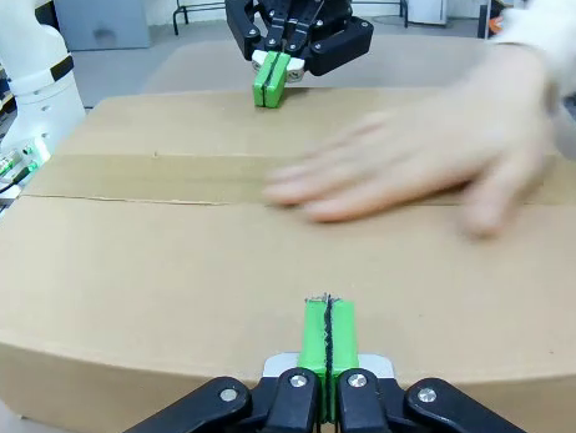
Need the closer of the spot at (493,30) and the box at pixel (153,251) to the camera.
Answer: The nearer one is the box at pixel (153,251).
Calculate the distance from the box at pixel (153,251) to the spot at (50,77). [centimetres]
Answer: They're about 55.2 cm apart.
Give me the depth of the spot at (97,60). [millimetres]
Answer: Approximately 3436 mm.
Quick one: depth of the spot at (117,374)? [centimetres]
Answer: Estimated at 16.7 cm.
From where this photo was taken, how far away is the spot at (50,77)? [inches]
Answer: The camera is 24.0 in from the spot at (50,77).
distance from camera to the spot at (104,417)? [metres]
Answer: Roughly 0.204 m from the viewpoint.
